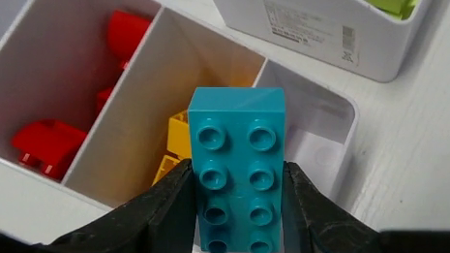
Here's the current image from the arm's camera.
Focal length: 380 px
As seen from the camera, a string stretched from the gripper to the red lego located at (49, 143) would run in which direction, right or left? Left.
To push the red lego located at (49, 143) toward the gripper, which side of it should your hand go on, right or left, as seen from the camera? Left.
